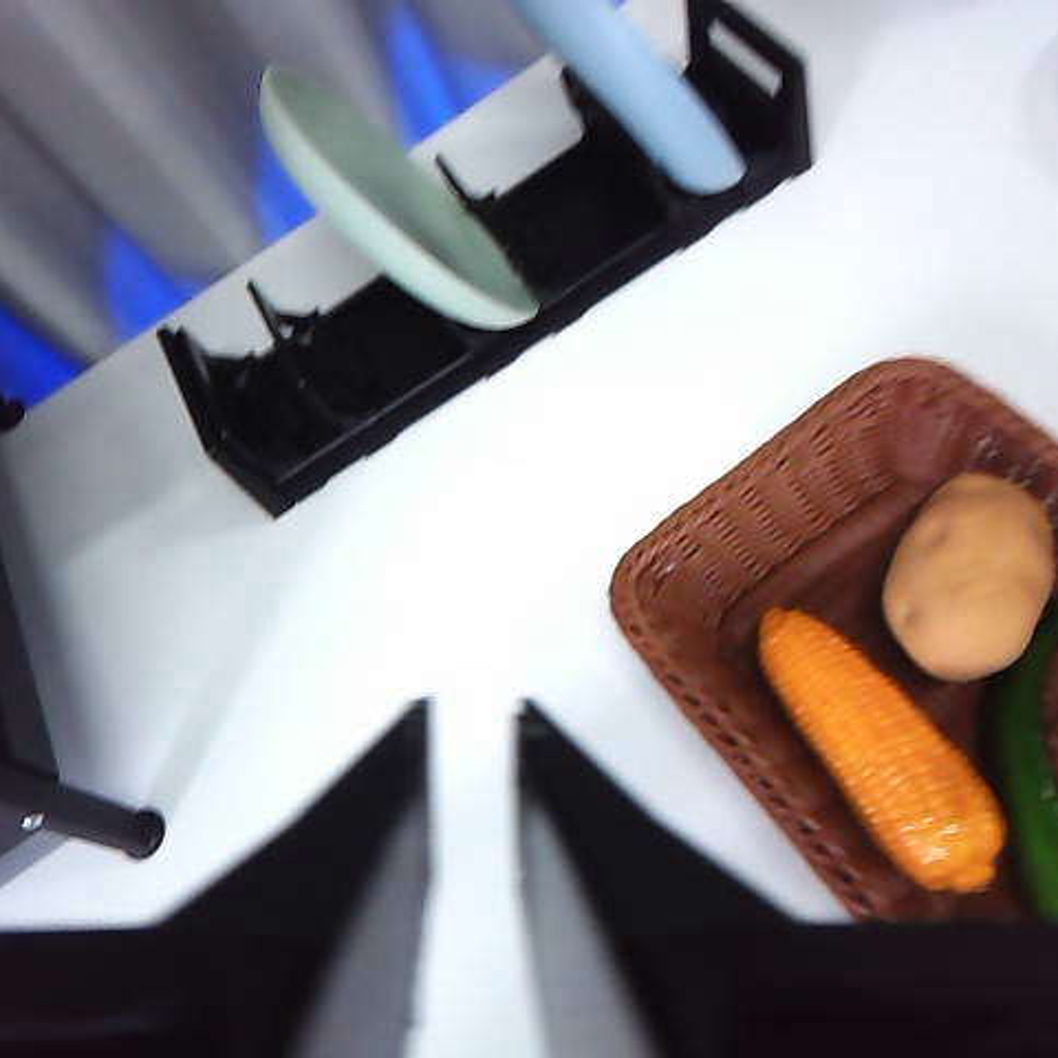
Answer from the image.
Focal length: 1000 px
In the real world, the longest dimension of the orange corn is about 13.9cm.
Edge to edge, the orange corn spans 4.3cm.
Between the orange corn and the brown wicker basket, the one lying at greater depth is the brown wicker basket.
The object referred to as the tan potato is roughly 8.6cm long.
